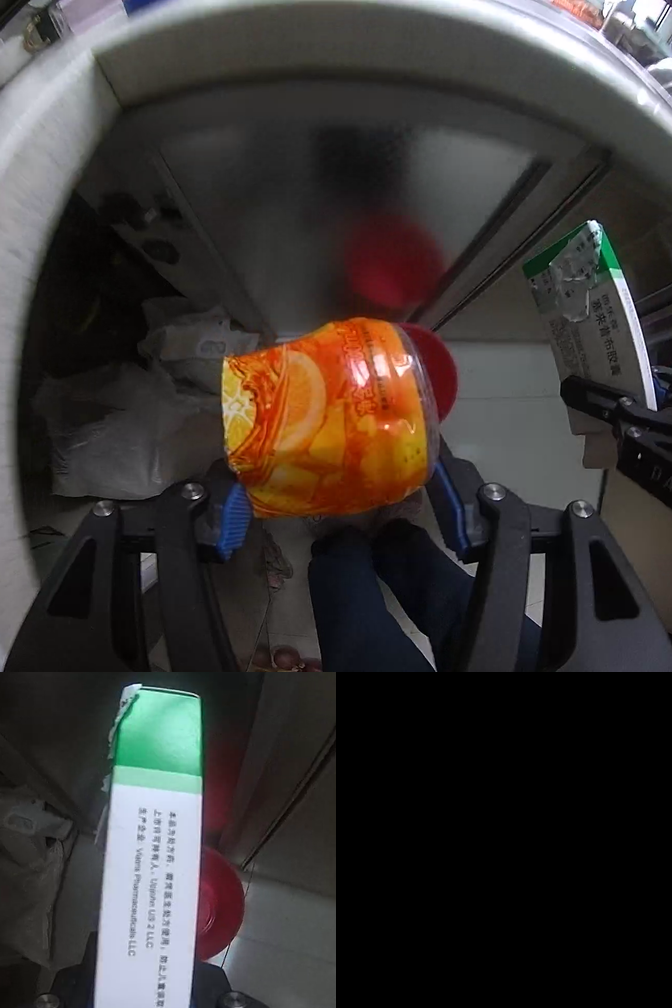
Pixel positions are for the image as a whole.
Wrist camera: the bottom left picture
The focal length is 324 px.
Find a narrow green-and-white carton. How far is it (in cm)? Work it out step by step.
Pixel: (151, 898)
Endpoints: (102, 884), (198, 891)
Apparent span = √((198 − 102)² + (891 − 884)²) = 96 px
Actual span ≈ 2.4 cm
Depth = focal length × actual span / apparent span = 324 × 2.4 / 96 = 8.1 cm
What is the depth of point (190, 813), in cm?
8.2
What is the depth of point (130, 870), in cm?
7.8
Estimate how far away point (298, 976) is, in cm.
70.3
